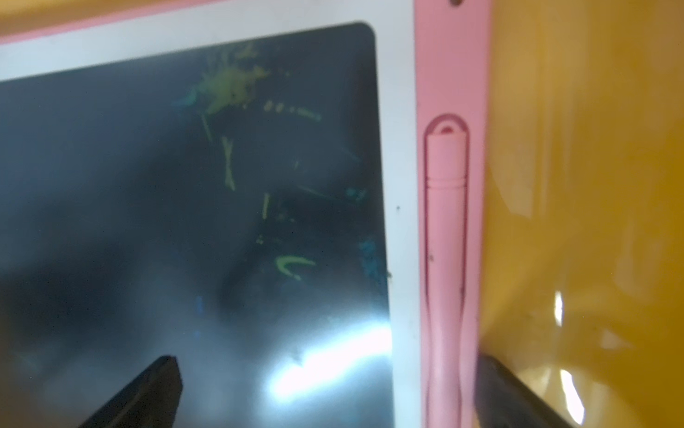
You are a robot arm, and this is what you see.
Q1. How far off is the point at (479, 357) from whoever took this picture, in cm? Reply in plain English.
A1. From the viewpoint of this photo, the point at (479, 357) is 8.5 cm away.

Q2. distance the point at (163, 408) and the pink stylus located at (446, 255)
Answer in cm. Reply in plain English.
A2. The distance from the point at (163, 408) to the pink stylus located at (446, 255) is 8.6 cm.

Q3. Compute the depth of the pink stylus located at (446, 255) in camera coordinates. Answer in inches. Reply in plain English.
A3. Relative to the camera, the pink stylus located at (446, 255) sits at a depth of 3.0 in.

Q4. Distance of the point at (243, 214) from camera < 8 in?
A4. Yes

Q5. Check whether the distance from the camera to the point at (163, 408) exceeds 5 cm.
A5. Yes

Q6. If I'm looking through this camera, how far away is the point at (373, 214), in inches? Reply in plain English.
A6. Looking through the camera, the point at (373, 214) is about 3.0 in away.

